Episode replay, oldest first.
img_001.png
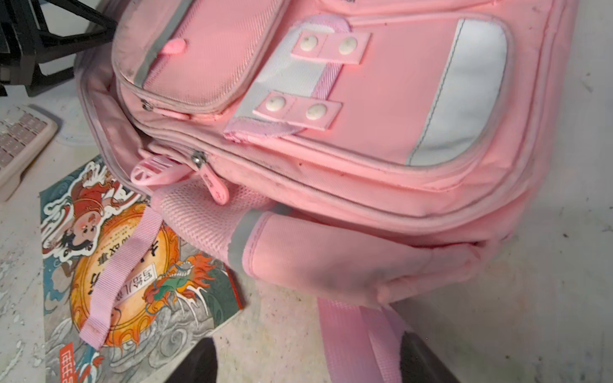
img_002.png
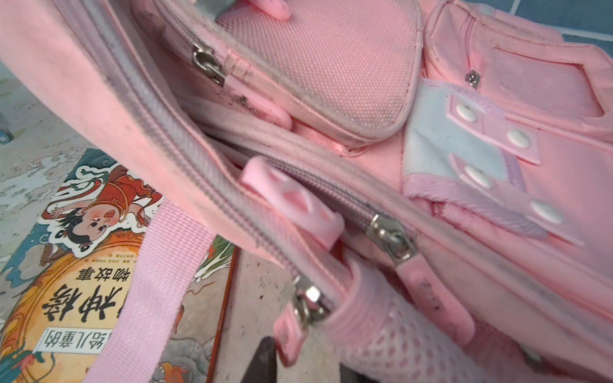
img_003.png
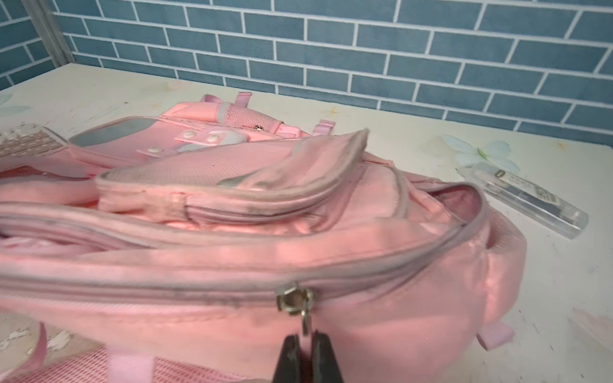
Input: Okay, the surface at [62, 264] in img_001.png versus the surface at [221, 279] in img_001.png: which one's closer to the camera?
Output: I'd say the surface at [221, 279] in img_001.png.
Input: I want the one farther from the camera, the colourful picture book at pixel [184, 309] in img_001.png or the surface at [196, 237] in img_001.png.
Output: Probably the colourful picture book at pixel [184, 309] in img_001.png.
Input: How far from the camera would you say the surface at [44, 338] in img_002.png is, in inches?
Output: About 7.3 inches.
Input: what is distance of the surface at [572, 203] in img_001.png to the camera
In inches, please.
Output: The depth is 6.7 inches.
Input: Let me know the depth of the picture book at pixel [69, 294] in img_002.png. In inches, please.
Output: Depth: 7.9 inches.
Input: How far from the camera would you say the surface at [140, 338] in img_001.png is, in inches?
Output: I'd estimate 8.7 inches.
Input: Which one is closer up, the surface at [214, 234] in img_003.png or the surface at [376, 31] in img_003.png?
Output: The surface at [214, 234] in img_003.png is in front.
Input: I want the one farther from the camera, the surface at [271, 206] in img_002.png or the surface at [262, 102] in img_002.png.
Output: The surface at [262, 102] in img_002.png is further away.
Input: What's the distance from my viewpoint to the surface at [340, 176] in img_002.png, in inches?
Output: Around 4.2 inches.
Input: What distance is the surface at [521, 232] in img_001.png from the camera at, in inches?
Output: 6.8 inches.
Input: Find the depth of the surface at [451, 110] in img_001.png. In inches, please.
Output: About 6.2 inches from the camera.
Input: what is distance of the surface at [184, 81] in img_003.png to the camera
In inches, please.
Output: It's about 23.9 inches away.
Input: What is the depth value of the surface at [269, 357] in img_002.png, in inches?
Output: Approximately 3.2 inches.
